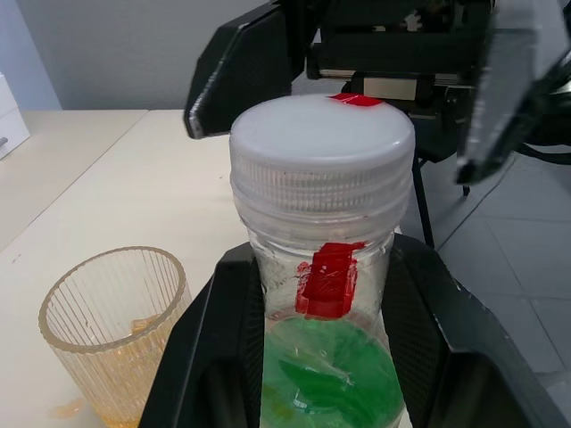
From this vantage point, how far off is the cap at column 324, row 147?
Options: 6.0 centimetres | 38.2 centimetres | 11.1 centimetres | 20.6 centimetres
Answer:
6.0 centimetres
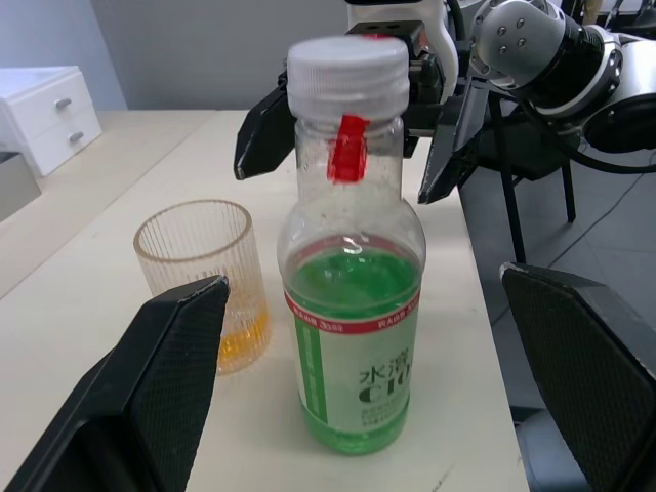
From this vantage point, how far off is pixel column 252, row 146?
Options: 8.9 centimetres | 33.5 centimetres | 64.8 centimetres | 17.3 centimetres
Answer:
17.3 centimetres
